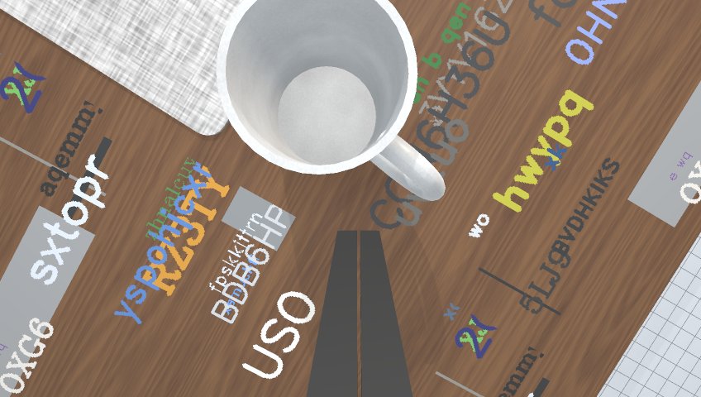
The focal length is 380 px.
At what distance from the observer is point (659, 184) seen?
0.245 metres

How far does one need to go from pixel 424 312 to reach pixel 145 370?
18.4 centimetres

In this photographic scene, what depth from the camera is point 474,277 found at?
24.6cm

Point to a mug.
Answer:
(324,87)

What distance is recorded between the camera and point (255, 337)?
245 mm

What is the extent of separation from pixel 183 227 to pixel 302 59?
126mm

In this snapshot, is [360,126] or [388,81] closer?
[388,81]

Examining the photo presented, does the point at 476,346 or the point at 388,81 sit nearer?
the point at 388,81

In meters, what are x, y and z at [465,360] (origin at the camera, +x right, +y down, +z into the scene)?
(0.076, 0.107, 0.251)

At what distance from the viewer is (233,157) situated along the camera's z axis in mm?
235

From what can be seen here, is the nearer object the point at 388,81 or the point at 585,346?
the point at 388,81

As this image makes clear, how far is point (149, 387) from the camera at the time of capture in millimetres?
245

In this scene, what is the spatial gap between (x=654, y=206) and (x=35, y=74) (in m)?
0.394

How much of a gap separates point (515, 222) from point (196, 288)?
208 millimetres

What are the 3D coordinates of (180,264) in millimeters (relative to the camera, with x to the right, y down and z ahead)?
(-107, 41, 239)

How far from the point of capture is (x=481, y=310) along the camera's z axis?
248 millimetres

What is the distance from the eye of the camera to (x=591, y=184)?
24.4 cm

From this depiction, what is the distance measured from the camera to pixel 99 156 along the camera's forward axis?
232 mm
